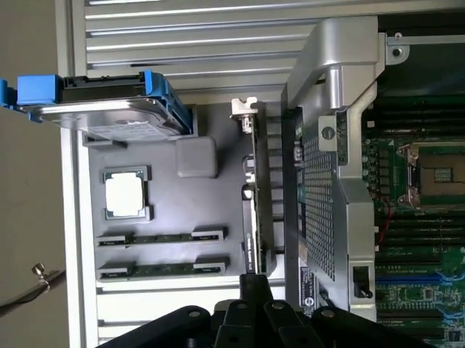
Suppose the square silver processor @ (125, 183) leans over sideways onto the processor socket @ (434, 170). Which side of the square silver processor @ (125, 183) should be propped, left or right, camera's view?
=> right
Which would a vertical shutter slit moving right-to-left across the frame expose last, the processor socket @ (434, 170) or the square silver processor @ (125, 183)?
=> the square silver processor
